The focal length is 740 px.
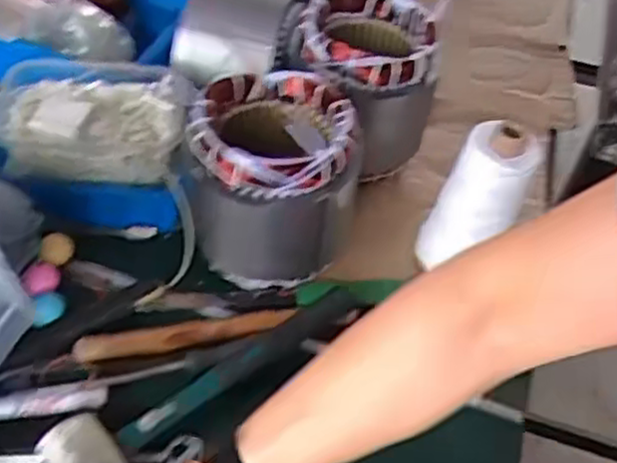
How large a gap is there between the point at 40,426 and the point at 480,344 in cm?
38.1

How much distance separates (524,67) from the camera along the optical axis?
0.996 metres

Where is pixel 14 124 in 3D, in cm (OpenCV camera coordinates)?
(-27.3, -10.0, 68.4)

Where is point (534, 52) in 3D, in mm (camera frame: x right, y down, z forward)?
(303, -240, 1003)

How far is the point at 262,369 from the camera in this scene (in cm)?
66.5

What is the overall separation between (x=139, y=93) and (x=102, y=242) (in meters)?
0.150

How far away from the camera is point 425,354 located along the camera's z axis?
38.6 cm

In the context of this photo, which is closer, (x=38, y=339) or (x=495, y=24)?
(x=38, y=339)

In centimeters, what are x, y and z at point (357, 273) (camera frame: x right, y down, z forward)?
(4.8, 4.2, 74.0)

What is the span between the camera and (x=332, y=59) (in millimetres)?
699

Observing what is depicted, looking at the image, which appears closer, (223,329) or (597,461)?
(223,329)

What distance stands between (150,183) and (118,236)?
0.066 meters

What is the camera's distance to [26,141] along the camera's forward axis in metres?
0.648

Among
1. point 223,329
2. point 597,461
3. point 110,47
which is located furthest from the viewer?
point 597,461

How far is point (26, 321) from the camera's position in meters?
0.491

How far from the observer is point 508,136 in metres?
0.645

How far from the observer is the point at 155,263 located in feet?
2.441

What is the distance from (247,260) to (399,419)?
31.4 cm

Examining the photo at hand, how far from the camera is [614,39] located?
1012mm

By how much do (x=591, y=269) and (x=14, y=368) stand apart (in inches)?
18.93

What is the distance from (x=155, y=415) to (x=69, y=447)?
70 mm

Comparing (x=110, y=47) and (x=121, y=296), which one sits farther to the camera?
(x=110, y=47)

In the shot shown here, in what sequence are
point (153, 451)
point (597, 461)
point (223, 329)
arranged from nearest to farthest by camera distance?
point (153, 451) → point (223, 329) → point (597, 461)
